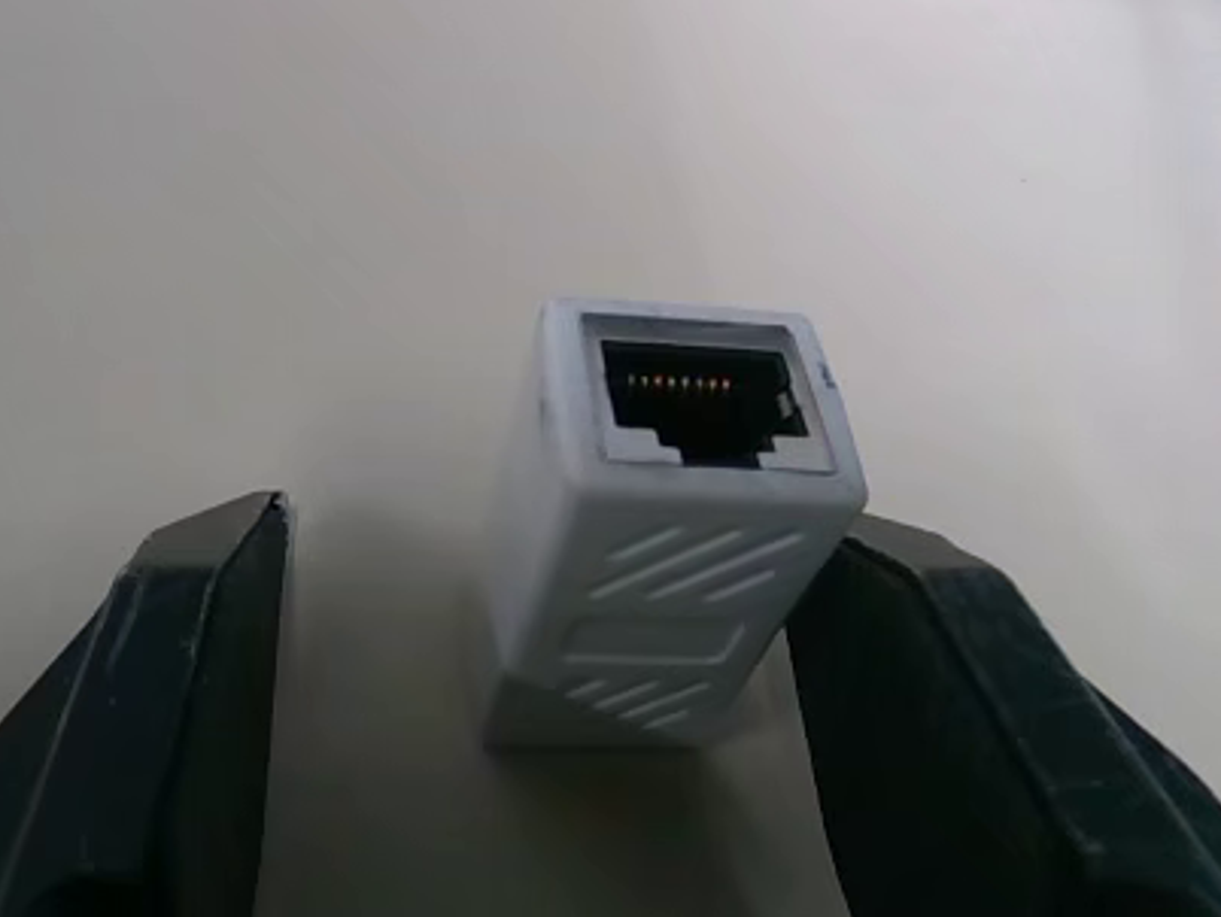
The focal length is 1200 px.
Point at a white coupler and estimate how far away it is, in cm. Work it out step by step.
Location: (672, 526)
Edge pixels: (506, 521), (840, 541)
Span in the image = sqrt((840 - 506)^2 + (541 - 521)^2) = 335 px
Real span ≈ 2.4 cm
Distance = focal length * real span / span in the image = 1200 * 2.4 / 335 = 8.6 cm
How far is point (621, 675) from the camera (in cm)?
9.4
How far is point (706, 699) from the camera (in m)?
0.10
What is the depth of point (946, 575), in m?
0.08
